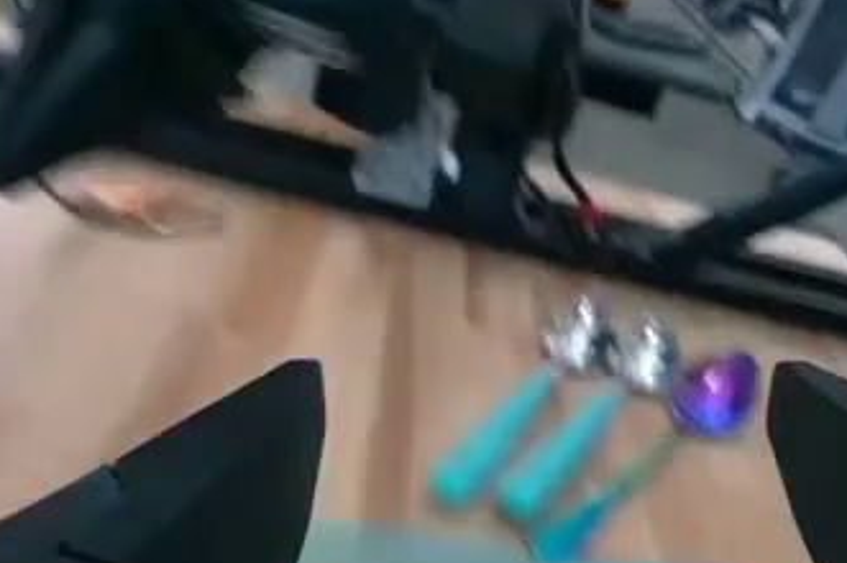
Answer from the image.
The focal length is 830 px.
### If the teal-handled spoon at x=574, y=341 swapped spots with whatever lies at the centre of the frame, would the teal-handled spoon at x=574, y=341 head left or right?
left

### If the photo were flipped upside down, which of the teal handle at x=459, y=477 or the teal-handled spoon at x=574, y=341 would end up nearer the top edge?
the teal handle

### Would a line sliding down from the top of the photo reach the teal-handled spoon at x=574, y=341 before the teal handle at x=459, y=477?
yes

